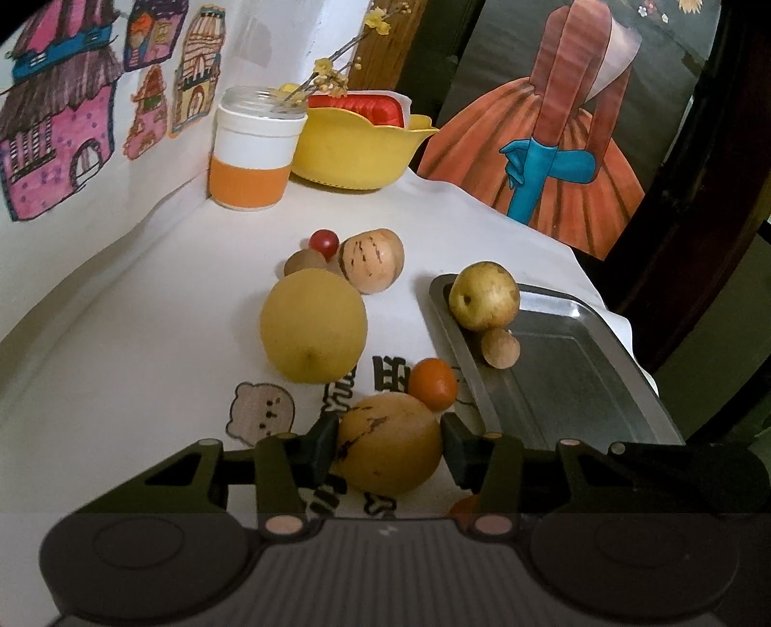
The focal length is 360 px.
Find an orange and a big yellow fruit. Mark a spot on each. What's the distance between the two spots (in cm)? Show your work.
Orange: at (432, 384), depth ≈ 18.6 cm
Big yellow fruit: at (314, 314), depth ≈ 15.5 cm
Gap in the image plane ≈ 6.6 cm
Depth gap = 18.6 - 15.5 = 3.1 cm
Distance = √(gap in the image plane² + depth gap²) = √(6.6² + 3.1²) = 7.3 cm
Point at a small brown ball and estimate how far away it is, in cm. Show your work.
Location: (499, 345)
Edge pixels: (500, 328), (500, 368)
Size in the image = 368 - 328 = 40 px
Physical size ≈ 2.8 cm
Distance = focal length · physical size / size in the image = 360 · 2.8 / 40 = 25.2 cm
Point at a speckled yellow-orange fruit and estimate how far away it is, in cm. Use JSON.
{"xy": [389, 436], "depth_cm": 12.6}
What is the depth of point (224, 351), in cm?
18.2
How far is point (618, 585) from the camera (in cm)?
3.7
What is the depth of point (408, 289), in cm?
28.6
